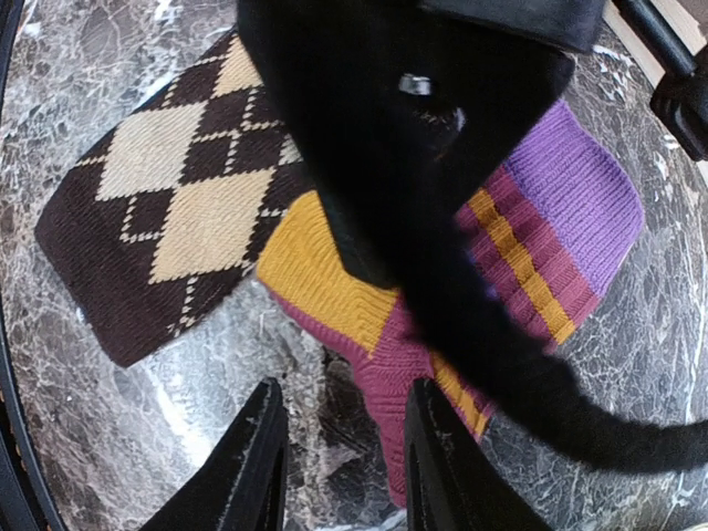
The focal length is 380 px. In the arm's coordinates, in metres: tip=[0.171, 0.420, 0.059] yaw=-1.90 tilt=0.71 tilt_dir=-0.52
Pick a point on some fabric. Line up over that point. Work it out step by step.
Fabric: pixel (170, 207)
Going straight down, the gripper lands at: (325, 366)
Gap right in the picture ≈ -0.054 m
Gap up in the picture ≈ 0.052 m
Picture right, in the arm's axes = (cos(yaw), sin(yaw)) = (cos(-1.90), sin(-1.90)) = (-0.323, -0.946)
Picture up, in the arm's axes = (-sin(yaw), cos(yaw)) = (0.946, -0.323)
Move = gap right × picture right + gap up × picture up = -0.054 × (-0.323, -0.946) + 0.052 × (0.946, -0.323) = (0.067, 0.034) m
New position = tip + move = (0.171, 0.420) + (0.067, 0.034) = (0.238, 0.454) m
Distance to move = √(0.067² + 0.034²) = 0.075 m
Lined up before the move (within 0.02 m)? 0.075 ≥ 0.02, so no
